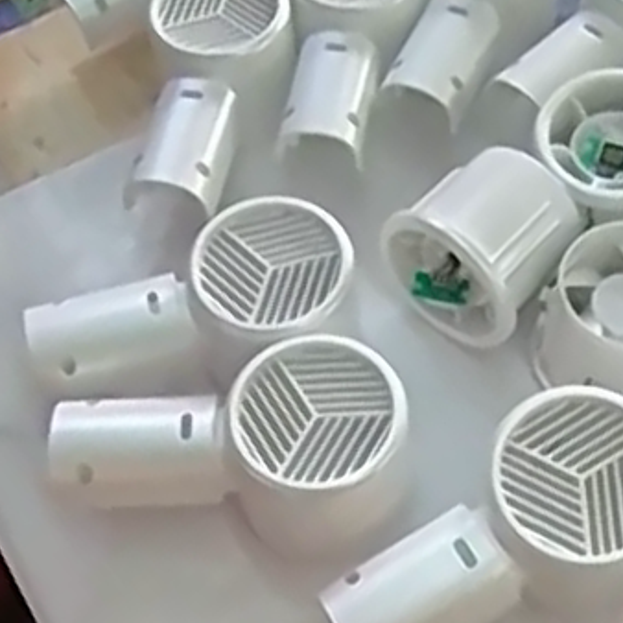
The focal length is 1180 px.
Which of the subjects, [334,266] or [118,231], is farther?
[118,231]

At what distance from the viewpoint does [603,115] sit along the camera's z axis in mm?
431

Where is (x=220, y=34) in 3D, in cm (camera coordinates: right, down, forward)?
(-3.6, -11.1, 46.8)

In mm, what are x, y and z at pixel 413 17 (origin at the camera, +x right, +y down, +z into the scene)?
(41, -119, 471)

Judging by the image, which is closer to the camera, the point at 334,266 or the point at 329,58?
the point at 334,266

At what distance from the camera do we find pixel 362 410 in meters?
0.370

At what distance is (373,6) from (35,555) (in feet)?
0.806

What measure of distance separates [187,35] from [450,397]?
174mm

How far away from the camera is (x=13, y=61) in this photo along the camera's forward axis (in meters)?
0.530

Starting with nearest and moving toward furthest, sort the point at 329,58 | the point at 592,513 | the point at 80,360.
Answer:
the point at 592,513 → the point at 80,360 → the point at 329,58

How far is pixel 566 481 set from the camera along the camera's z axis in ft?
1.167

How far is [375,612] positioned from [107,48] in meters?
0.274

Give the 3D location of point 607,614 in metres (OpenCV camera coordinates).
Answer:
(0.094, 0.096, 0.375)

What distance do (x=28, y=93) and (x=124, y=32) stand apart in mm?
53

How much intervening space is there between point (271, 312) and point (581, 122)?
0.457 feet

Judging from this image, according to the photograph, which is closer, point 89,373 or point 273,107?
point 89,373

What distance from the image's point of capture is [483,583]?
356mm

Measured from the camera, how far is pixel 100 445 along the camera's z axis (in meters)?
0.373

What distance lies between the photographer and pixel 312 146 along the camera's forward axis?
18.05 inches

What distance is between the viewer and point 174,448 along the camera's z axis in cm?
37.4

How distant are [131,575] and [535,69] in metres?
0.244

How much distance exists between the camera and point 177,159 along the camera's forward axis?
441 mm

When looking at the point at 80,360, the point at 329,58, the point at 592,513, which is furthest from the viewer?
the point at 329,58
